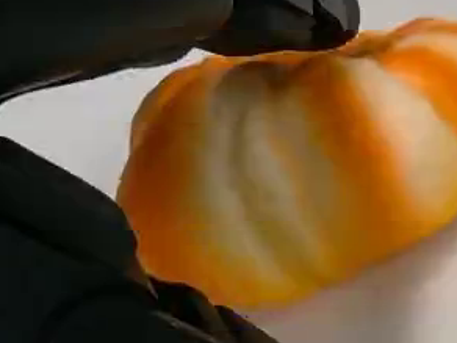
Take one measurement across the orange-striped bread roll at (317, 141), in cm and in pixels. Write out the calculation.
True size: about 5.5 cm
Edge pixels: (302, 54), (342, 279)
Apparent size = sqrt((342 - 302)^2 + (279 - 54)^2) = 229 px
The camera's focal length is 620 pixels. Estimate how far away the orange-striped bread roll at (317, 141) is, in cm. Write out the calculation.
Distance from the camera = focal length * true size / apparent size = 620 * 5.5 / 229 = 14.9 cm
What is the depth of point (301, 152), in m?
0.14
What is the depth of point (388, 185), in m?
0.14
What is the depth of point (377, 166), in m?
0.14
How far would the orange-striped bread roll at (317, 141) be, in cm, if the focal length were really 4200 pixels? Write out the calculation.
Distance from the camera = focal length * true size / apparent size = 4200 * 5.5 / 229 = 100.9 cm
